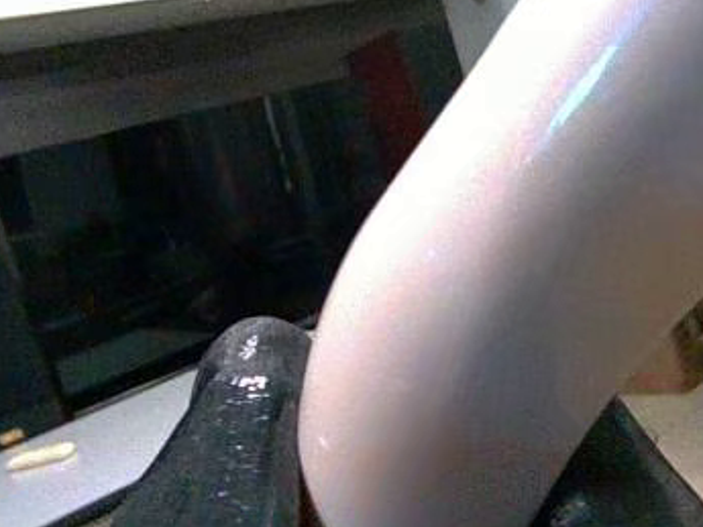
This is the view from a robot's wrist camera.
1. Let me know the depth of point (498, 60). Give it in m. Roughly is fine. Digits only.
0.07
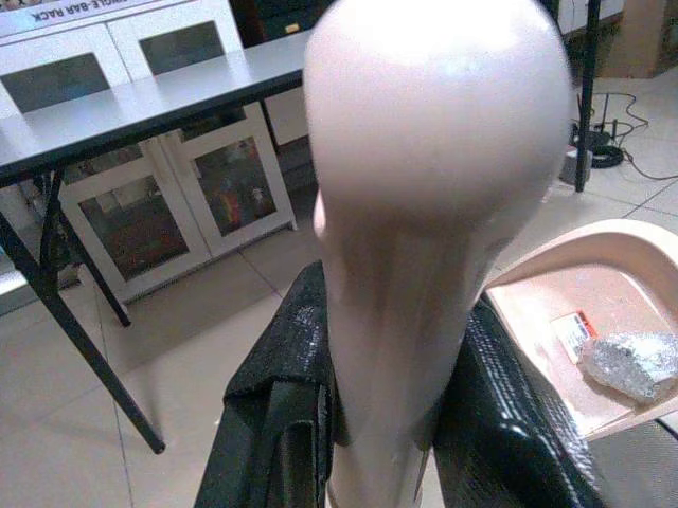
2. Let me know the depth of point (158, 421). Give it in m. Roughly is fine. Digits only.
0.94
